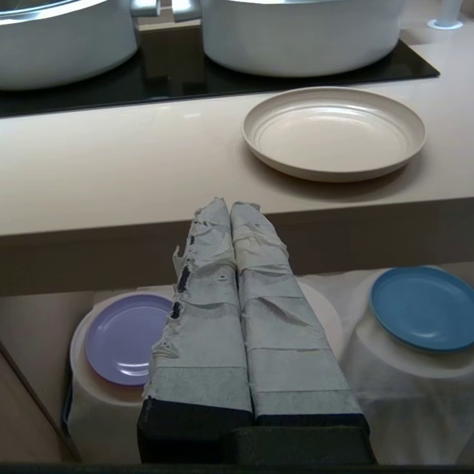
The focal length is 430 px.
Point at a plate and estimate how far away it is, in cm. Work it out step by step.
Pixel: (332, 133)
Endpoints: (243, 134), (425, 134)
Apparent span = 425 - 243 = 182 px
True span ≈ 19.8 cm
Distance from the camera = focal length * true span / apparent span = 430 * 19.8 / 182 = 46.8 cm
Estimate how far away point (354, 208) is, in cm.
41.6
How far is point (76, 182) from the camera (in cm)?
49.0
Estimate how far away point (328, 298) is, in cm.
84.1
